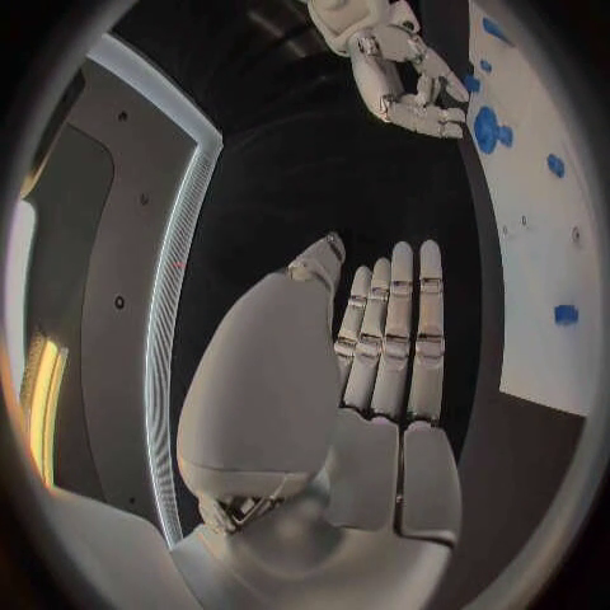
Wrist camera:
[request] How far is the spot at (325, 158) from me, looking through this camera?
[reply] About 65.9 centimetres.
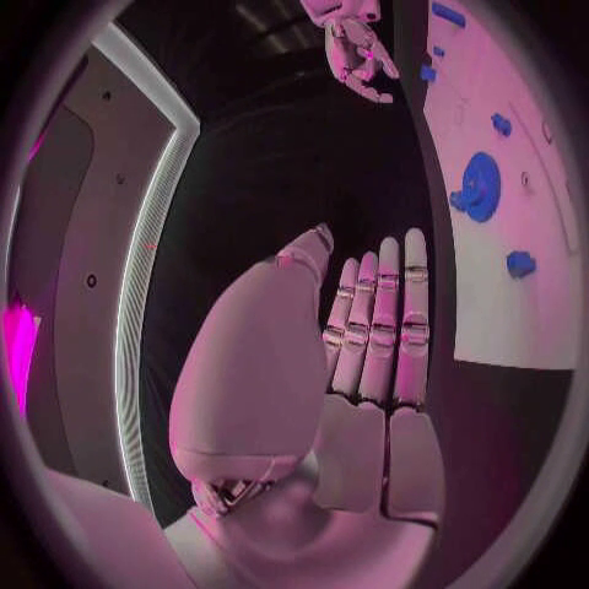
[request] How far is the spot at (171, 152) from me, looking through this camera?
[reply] About 92.6 centimetres.
